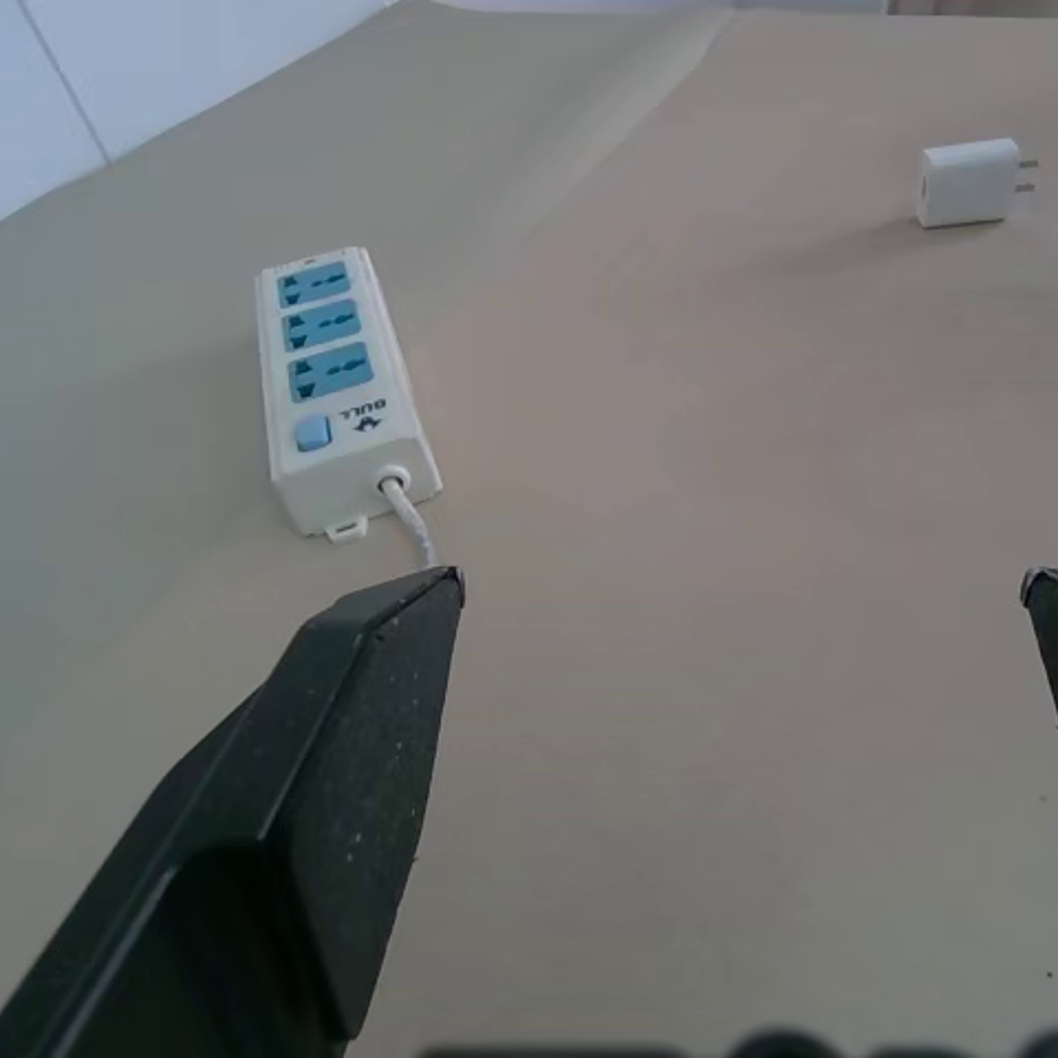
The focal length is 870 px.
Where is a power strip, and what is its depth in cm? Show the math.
Position in the image: (333, 384)
Edge pixels: (267, 418), (405, 375)
Size in the image = sqrt((405 - 267)^2 + (418 - 375)^2) = 145 px
True size: about 5.4 cm
Distance = focal length * true size / size in the image = 870 * 5.4 / 145 = 32.4 cm
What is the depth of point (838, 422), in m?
0.34
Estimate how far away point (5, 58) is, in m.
0.57
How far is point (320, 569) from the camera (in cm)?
31.4
